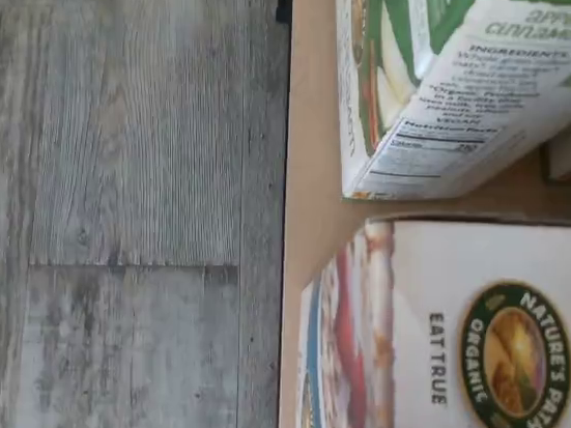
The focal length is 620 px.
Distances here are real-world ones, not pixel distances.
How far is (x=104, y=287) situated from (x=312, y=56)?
7.54 inches

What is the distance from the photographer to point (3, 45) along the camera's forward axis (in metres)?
0.431

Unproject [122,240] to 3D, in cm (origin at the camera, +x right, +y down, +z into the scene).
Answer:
(-10.4, 1.7, 40.2)

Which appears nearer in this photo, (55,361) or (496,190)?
(496,190)

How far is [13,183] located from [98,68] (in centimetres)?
9.4

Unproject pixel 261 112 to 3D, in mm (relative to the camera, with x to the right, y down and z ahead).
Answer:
(-16, -68, 423)

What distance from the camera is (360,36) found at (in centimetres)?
25.6

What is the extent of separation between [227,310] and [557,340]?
29.4 centimetres

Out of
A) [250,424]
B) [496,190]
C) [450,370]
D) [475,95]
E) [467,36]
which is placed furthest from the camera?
[250,424]

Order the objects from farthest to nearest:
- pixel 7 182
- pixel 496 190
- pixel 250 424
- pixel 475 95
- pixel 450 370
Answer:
pixel 7 182
pixel 250 424
pixel 496 190
pixel 475 95
pixel 450 370

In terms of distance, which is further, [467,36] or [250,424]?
[250,424]

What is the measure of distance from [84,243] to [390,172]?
0.722 ft

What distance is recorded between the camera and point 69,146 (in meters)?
0.415

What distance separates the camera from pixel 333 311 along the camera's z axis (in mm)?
168

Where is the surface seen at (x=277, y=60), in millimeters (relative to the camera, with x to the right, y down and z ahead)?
(-6, -104, 431)

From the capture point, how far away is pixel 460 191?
30.9 centimetres

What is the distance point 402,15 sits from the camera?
19.0cm

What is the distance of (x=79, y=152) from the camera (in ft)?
1.359

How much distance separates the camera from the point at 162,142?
16.44 inches

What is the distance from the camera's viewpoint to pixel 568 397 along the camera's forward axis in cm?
11.3

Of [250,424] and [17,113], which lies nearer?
[250,424]

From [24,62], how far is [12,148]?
6.0 cm

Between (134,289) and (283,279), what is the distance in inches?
4.65
